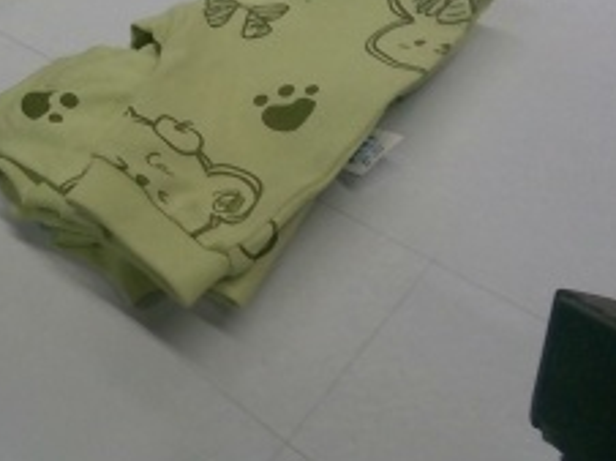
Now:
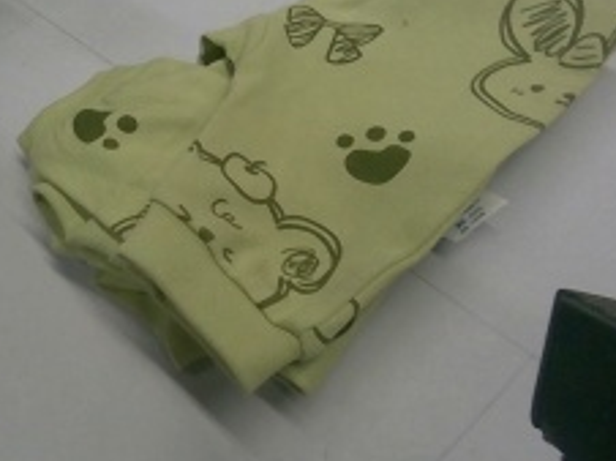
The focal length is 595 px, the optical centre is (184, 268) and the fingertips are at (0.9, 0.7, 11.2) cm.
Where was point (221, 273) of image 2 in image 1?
[158, 212]
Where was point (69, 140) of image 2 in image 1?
[18, 119]
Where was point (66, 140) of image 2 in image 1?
[16, 119]
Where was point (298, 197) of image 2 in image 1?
[223, 149]
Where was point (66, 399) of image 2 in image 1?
[33, 343]
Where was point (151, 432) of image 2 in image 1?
[110, 360]
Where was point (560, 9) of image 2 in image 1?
out of view
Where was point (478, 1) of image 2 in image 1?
out of view
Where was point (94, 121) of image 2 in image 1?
[39, 101]
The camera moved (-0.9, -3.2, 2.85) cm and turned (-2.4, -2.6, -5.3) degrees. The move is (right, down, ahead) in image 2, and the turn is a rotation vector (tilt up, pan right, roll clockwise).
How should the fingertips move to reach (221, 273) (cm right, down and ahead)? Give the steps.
Match in image 1: (158, 212)
Lens distortion: small
With the camera's turn undone = (158, 212) rotated by (2.4, 2.6, 5.3) degrees = (191, 186)
Shift in y = 186 - 273 = -87 px
Pixels from centre = 186 - 268 = -82 px
Depth = (focal length * move down - pixels from centre * move ahead) / shift = (595 * (-3.2) - (-82) * 2.85) / (-87) = (-1904 - (-233.7)) / (-87) = -1670.3 / (-87) = 19.2 cm
Right of the camera = (x - centre x) * depth / focal length = (221 - 184) * 19.2 / 595 = 1.2 cm
Down from the camera = (y - centre y) * depth / focal length = (273 - 268) * 19.2 / 595 = 0.2 cm
Offset = (right, down, depth) - fingertips = (1.2, 0.2, 19.2) - (0.9, 0.7, 11.2) = (0.3, -0.5, 8.0) cm
Between the fingers? no
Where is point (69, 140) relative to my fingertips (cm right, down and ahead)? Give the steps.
Match in image 1: (18, 119)
Lens distortion: small
With the camera's turn undone = (18, 119) rotated by (2.4, 2.6, 5.3) degrees = (60, 81)
Shift in y = 81 - 140 = -59 px
Pixels from centre = 81 - 268 = -187 px
Depth = (focal length * move down - pixels from centre * move ahead) / shift = (595 * (-3.2) - (-187) * 2.85) / (-59) = (-1904 - (-532.95)) / (-59) = -1371.05 / (-59) = 23.2 cm
Right of the camera = (x - centre x) * depth / focal length = (69 - 184) * 23.2 / 595 = -4.5 cm
Down from the camera = (y - centre y) * depth / focal length = (140 - 268) * 23.2 / 595 = -5.0 cm
Offset = (right, down, depth) - fingertips = (-4.5, -5.0, 23.2) - (0.9, 0.7, 11.2) = (-5.4, -5.7, 12.0) cm
Between the fingers? no
